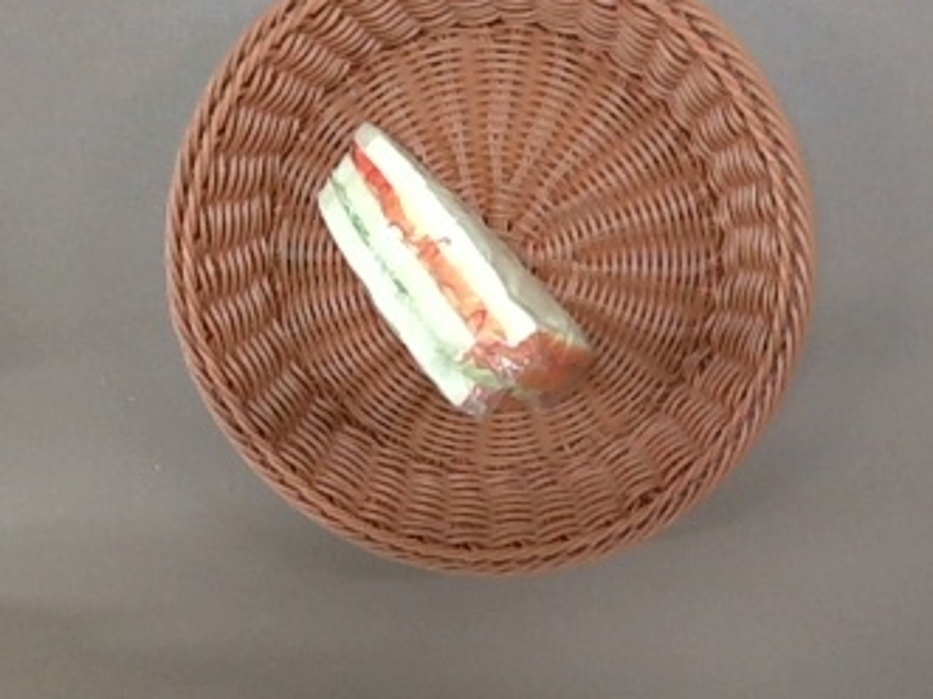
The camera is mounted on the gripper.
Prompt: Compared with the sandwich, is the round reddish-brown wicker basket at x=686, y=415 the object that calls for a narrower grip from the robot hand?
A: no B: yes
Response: A

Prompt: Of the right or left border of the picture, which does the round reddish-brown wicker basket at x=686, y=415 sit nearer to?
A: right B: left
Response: A

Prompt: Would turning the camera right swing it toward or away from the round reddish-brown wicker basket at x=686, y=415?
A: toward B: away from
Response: A

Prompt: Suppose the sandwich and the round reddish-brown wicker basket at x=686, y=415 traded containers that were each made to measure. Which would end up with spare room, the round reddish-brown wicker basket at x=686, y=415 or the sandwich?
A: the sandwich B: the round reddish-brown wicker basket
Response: A

